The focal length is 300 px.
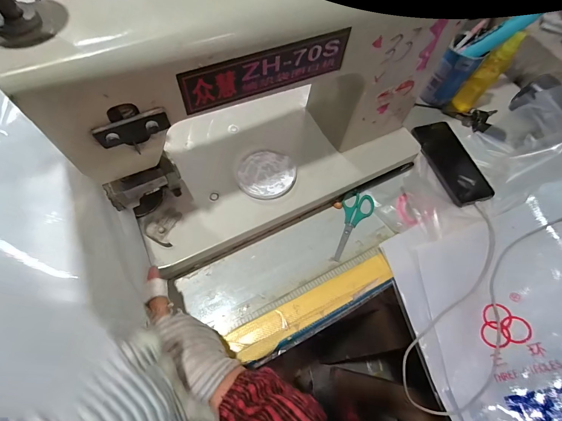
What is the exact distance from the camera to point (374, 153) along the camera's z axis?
1.588 ft

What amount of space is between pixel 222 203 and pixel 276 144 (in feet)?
0.432

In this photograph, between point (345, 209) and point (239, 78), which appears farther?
point (345, 209)

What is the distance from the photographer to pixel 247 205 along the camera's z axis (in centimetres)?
42.7

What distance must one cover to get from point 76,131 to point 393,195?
446mm

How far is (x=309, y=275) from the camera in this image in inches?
17.43

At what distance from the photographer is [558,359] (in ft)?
1.456

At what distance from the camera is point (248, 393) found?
261mm

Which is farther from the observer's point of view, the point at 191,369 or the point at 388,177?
the point at 388,177

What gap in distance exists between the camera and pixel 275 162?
1.505 ft

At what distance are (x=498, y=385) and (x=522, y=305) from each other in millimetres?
129

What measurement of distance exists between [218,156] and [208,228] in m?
0.118

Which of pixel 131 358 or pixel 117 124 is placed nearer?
pixel 131 358

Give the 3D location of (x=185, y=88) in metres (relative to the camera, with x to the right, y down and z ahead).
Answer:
(-0.080, -0.101, 0.248)

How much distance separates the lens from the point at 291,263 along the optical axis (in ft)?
1.471

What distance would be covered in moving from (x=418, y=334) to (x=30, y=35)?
21.73 inches

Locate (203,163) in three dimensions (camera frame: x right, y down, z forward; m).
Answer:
(-0.117, -0.070, 0.452)

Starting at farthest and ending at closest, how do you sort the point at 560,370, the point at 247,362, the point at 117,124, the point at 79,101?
the point at 560,370 > the point at 247,362 > the point at 117,124 > the point at 79,101

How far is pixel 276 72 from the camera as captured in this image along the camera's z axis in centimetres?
27.9

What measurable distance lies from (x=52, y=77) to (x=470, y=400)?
2.108ft

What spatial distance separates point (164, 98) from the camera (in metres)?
0.246

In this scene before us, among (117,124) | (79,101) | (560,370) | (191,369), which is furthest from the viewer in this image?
(560,370)

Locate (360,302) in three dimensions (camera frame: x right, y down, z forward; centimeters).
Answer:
(11.6, 13.5, 44.1)
